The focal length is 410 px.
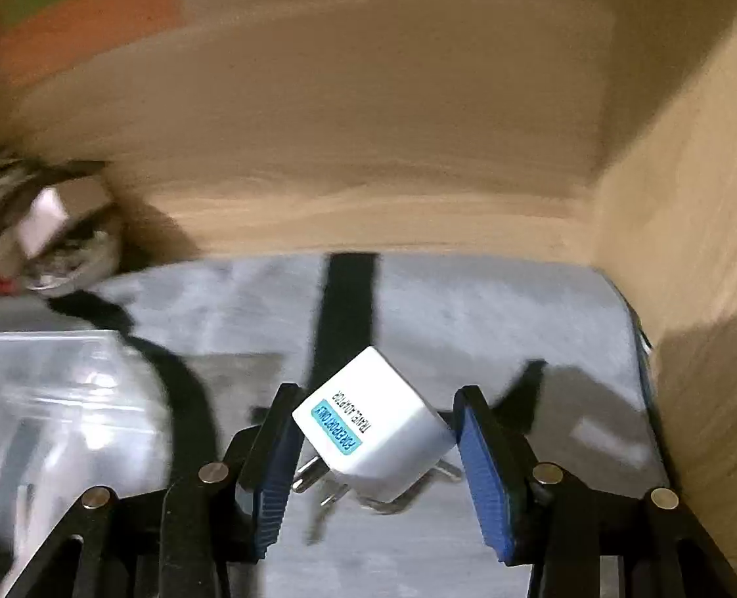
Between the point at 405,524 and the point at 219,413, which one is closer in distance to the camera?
the point at 405,524

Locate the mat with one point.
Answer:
(454, 310)

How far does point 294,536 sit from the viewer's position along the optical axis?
0.177 metres

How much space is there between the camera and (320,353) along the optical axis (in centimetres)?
26.0

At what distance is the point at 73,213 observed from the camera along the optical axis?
273mm

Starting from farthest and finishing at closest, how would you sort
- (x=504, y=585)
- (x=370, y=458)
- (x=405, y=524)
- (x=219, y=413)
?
(x=219, y=413) → (x=405, y=524) → (x=504, y=585) → (x=370, y=458)

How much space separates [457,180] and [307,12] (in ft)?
0.574

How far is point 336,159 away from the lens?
12.09 inches

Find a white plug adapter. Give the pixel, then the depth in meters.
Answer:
(379, 433), 0.093 meters

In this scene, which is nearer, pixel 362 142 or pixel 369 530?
pixel 369 530

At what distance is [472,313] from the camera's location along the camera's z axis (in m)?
0.264

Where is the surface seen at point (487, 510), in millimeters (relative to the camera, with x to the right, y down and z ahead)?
(26, 47, 78)

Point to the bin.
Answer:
(27,386)

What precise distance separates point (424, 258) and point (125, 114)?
0.930ft

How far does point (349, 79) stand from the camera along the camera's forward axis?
26.1 centimetres

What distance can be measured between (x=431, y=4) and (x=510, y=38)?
6.0 cm

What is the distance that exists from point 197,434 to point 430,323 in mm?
166

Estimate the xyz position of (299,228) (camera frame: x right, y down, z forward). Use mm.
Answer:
(-62, -62, 353)

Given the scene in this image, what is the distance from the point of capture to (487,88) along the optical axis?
0.256 meters

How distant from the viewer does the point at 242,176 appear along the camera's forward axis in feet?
1.047
